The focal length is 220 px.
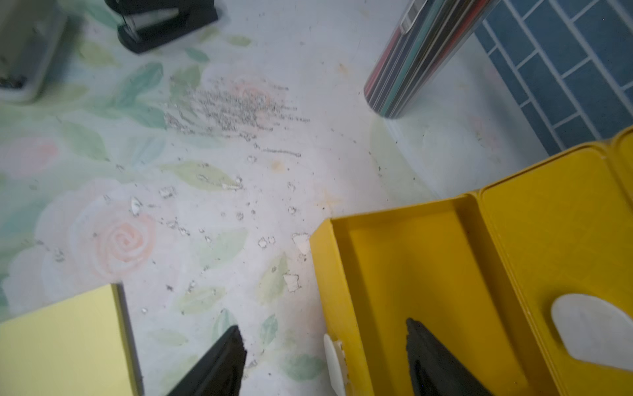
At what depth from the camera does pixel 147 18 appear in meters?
0.22

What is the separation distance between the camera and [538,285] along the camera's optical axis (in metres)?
0.14

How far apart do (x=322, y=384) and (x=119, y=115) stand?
0.923 feet

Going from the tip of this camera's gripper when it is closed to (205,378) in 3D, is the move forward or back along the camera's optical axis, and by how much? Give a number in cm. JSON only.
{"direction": "back", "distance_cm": 2.6}

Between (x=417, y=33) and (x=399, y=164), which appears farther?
(x=399, y=164)

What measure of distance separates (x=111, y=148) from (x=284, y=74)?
0.19 m

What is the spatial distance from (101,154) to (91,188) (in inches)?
1.14

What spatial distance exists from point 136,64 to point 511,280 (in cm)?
36.7

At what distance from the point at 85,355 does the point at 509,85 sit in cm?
68.9

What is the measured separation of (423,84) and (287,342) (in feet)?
0.94

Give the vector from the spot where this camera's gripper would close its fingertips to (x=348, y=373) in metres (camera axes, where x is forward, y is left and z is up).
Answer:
(0.051, -0.013, -0.051)

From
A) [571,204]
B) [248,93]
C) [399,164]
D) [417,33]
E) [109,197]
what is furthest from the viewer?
[399,164]

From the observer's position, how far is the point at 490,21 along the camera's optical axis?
0.45 metres

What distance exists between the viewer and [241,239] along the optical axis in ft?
0.65

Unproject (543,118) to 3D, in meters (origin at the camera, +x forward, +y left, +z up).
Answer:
(0.429, -0.433, 0.158)

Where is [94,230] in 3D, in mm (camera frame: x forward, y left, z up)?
(170, 174, -18)

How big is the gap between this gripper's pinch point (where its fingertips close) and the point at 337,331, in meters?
0.08

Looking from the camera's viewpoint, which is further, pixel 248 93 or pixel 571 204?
pixel 248 93

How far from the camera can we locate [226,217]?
20.1cm

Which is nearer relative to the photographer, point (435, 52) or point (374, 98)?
point (435, 52)

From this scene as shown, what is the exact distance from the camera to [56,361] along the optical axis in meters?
0.14

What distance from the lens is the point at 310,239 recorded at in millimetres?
204

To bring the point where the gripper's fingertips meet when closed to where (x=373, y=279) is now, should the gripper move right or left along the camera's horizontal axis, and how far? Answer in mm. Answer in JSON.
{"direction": "right", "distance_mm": 42}

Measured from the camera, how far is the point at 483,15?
0.626ft

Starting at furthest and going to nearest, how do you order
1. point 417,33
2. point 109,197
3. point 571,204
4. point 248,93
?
point 248,93 → point 417,33 → point 109,197 → point 571,204

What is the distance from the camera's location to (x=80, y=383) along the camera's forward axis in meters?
0.14

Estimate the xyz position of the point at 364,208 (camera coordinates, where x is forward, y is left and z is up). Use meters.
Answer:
(0.245, -0.049, -0.003)
